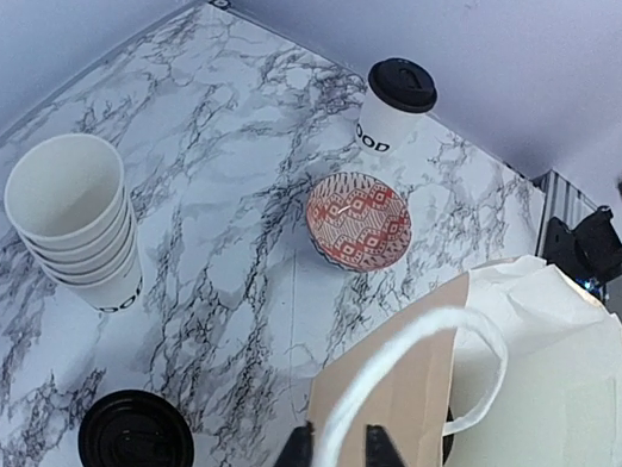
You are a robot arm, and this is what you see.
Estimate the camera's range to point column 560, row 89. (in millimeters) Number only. 528
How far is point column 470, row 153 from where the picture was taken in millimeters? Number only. 592
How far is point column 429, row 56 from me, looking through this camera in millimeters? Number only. 611
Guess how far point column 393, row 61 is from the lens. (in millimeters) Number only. 459
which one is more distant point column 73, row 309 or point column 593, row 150 point column 593, row 150
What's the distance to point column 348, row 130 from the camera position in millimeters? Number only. 554
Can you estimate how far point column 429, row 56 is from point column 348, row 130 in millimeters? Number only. 217
